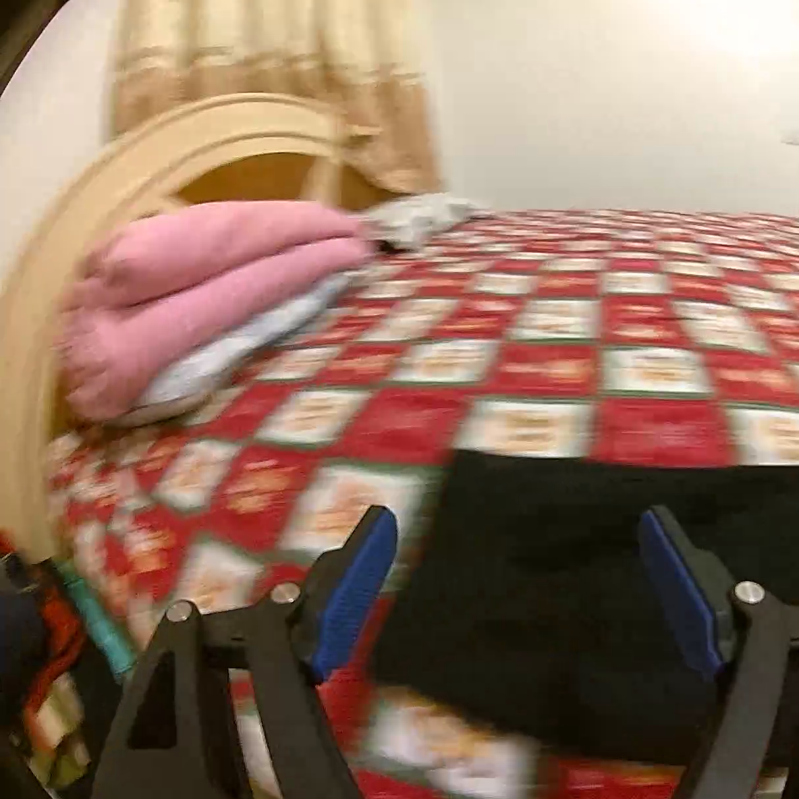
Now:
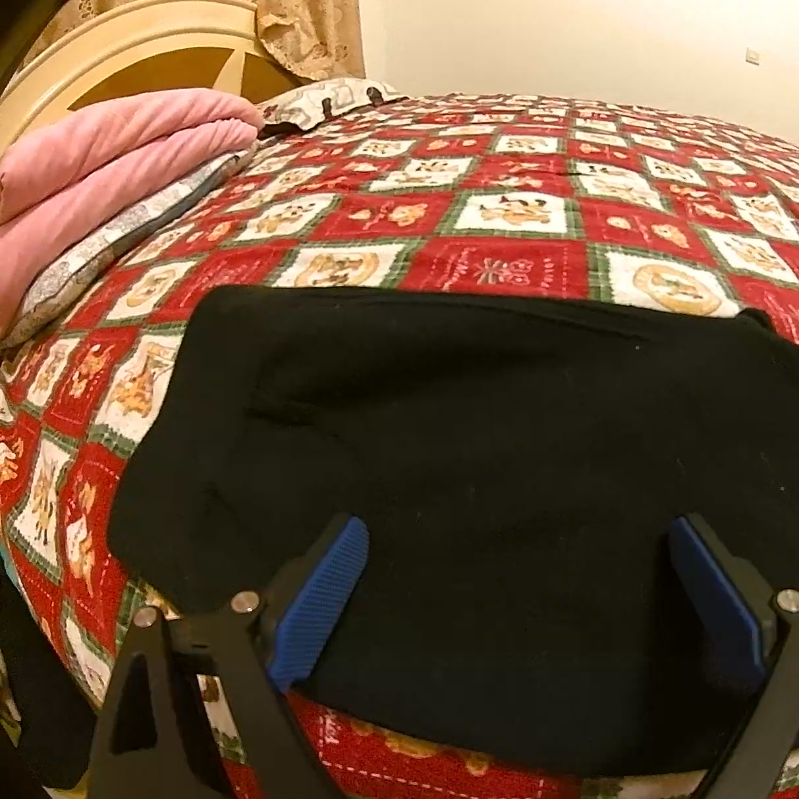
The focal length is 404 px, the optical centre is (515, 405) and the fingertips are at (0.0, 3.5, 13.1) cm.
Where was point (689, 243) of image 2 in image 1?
[789, 386]
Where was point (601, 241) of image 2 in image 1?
[727, 397]
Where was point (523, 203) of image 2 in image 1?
[659, 360]
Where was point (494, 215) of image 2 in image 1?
[640, 374]
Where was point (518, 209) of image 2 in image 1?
[657, 367]
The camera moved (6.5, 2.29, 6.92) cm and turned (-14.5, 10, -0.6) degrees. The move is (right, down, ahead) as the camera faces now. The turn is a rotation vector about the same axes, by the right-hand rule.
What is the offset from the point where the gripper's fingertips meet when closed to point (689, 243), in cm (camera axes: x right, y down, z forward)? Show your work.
Match in image 1: (789, 386)
Lens distortion: too large to triangulate
Depth by eye ≈ 25.9 cm
Right of the camera ≈ 12.8 cm
Down from the camera ≈ -11.9 cm
From the fingertips = (right, down, depth) - fingertips = (12.8, -11.9, 25.9) - (0.0, 3.5, 13.1) = (12.8, -15.4, 12.8) cm
Between the fingers? no
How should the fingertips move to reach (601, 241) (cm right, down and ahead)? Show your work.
Match in image 1: (727, 397)
Lens distortion: too large to triangulate
Depth by eye ≈ 23.7 cm
Right of the camera ≈ 5.4 cm
Down from the camera ≈ -10.4 cm
From the fingertips = (right, down, depth) - fingertips = (5.4, -10.4, 23.7) - (0.0, 3.5, 13.1) = (5.4, -13.9, 10.6) cm
Between the fingers? no
